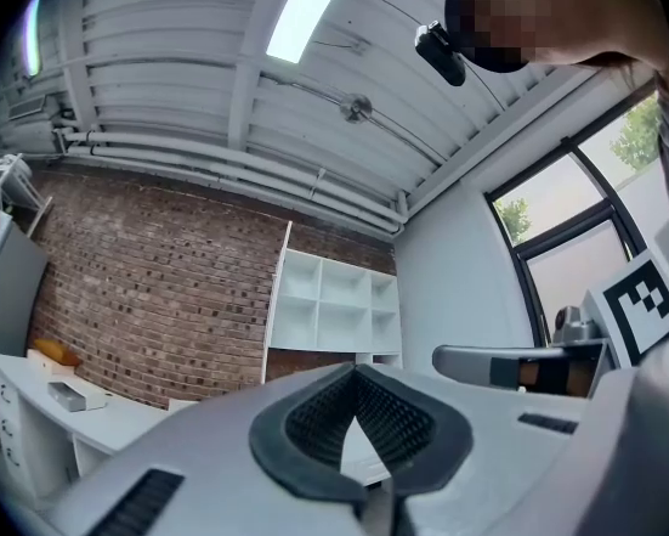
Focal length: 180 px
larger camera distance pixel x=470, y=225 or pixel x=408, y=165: Pixel x=408, y=165
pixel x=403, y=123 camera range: 4.2 ft
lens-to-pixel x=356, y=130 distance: 4.7 ft
